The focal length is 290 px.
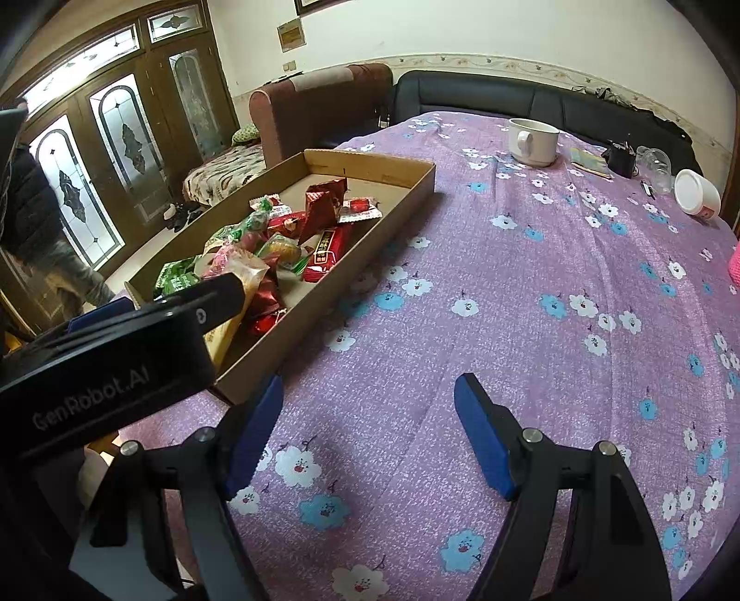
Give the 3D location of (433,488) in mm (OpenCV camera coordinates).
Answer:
(32, 88, 114)

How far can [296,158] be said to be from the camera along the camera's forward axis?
1.154 feet

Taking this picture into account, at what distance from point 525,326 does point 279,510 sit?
184 millimetres

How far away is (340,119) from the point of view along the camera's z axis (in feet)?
4.239

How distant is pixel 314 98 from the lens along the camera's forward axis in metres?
1.109

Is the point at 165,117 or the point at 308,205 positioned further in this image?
the point at 165,117

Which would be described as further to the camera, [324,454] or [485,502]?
[324,454]

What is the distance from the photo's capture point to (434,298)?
198mm

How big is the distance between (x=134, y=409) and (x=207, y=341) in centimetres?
13.1

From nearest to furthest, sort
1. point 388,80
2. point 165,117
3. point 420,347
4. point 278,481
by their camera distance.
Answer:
1. point 278,481
2. point 420,347
3. point 388,80
4. point 165,117

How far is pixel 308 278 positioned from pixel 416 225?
4.53 inches

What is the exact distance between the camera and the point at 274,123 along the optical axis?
1.048 meters

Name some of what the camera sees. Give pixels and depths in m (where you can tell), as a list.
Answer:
- purple floral cloth (532, 287): 0.192 m
- white tub (696, 192)
- white mug (532, 141): 0.308 m

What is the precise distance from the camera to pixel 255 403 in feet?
0.294

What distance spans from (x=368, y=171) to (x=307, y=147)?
1.149 meters

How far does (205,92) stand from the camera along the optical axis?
6.460ft

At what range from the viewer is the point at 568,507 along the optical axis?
8.9 cm

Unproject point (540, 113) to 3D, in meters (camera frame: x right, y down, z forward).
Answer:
(0.817, -0.909, 0.932)
